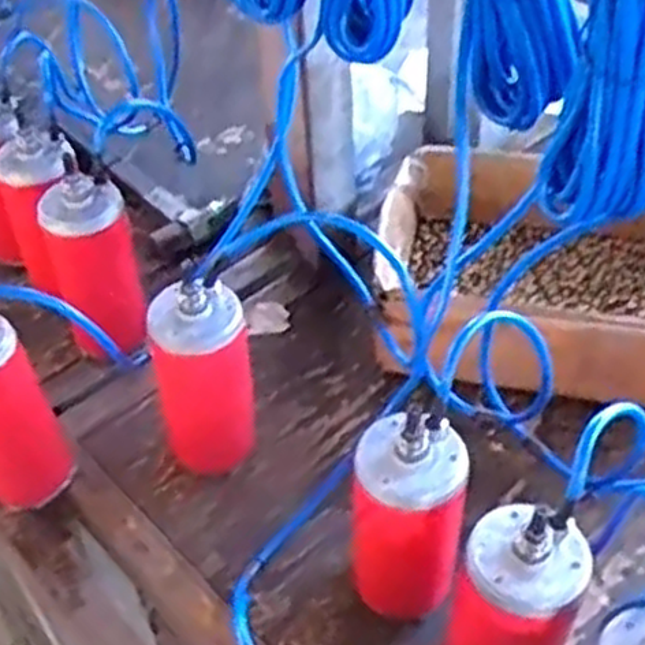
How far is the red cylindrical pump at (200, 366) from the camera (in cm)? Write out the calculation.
Edges: (194, 283), (216, 475)
Actual size: about 16.1 cm
Size in pixels = sqrt((216 - 194)^2 + (475 - 283)^2) = 193 px
Focal length: about 940 px
Depth = focal length * actual size / size in pixels = 940 * 16.1 / 193 = 78.4 cm
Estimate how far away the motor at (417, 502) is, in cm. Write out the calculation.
Edges: (419, 408), (391, 619)
Actual size: about 15.4 cm
Size in pixels = sqrt((419 - 391)^2 + (619 - 408)^2) = 213 px
Depth = focal length * actual size / size in pixels = 940 * 15.4 / 213 = 68.0 cm
